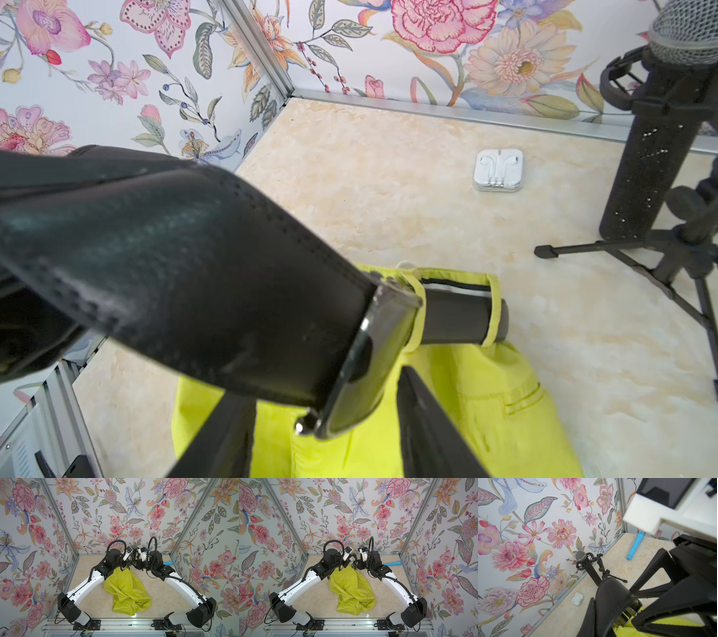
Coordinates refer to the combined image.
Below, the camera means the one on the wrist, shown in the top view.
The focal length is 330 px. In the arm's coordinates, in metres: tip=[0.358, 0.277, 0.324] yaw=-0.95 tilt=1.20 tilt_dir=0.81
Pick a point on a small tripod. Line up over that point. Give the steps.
Small tripod: at (698, 253)
Where the gripper would land: (462, 464)
Offset right in the picture ≈ 0.208 m
Offset up in the picture ≈ 0.113 m
Picture right, in the arm's axes = (cos(yaw), sin(yaw)) = (cos(-0.95), sin(-0.95)) = (0.582, -0.813)
Picture up, in the arm's axes = (-sin(yaw), cos(yaw)) = (0.813, 0.582)
Move = offset right × picture right + offset up × picture up = 0.208 × (0.582, -0.813) + 0.113 × (0.813, 0.582) = (0.213, -0.103) m
Goal = tip + move = (0.358, 0.277) + (0.213, -0.103) = (0.571, 0.174) m
Length of the move = √(0.213² + (-0.103)²) = 0.237 m
Lined up to begin with (within 0.02 m)? 0.237 ≥ 0.02, so no
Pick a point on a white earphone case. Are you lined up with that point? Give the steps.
White earphone case: at (499, 169)
Where the gripper would land: (462, 464)
Offset right in the picture ≈ 0.122 m
Offset up in the picture ≈ 0.294 m
Picture right, in the arm's axes = (cos(yaw), sin(yaw)) = (cos(-0.95), sin(-0.95)) = (0.582, -0.813)
Picture up, in the arm's axes = (-sin(yaw), cos(yaw)) = (0.813, 0.582)
Move = offset right × picture right + offset up × picture up = 0.122 × (0.582, -0.813) + 0.294 × (0.813, 0.582) = (0.310, 0.072) m
Goal = tip + move = (0.358, 0.277) + (0.310, 0.072) = (0.668, 0.349) m
Length of the move = √(0.310² + 0.072²) = 0.318 m
Lined up (within 0.02 m)? 0.318 ≥ 0.02, so no
